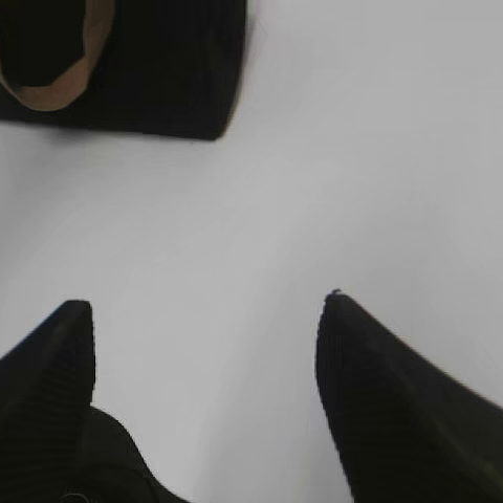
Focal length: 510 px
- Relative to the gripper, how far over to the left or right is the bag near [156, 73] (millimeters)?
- Left: 32 mm
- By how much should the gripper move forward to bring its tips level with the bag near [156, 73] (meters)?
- 0.298 m
